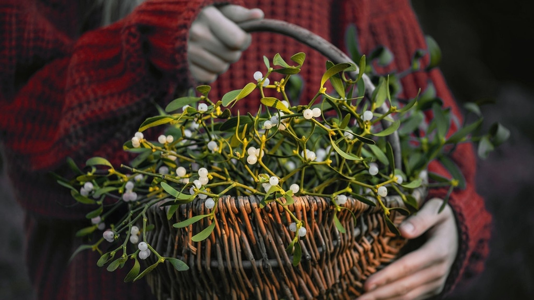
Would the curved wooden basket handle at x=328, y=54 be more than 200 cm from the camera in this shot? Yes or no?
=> no
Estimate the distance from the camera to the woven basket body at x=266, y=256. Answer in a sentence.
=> Seen from the camera, the woven basket body at x=266, y=256 lies at a depth of 92.4 cm.
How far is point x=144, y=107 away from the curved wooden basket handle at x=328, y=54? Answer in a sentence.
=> distance from point x=144, y=107 to the curved wooden basket handle at x=328, y=54 is roughly 33.4 cm
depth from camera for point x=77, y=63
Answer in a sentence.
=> In camera coordinates, point x=77, y=63 has a depth of 123.9 cm.
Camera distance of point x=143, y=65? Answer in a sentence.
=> From the lens, point x=143, y=65 is about 118.3 cm away.
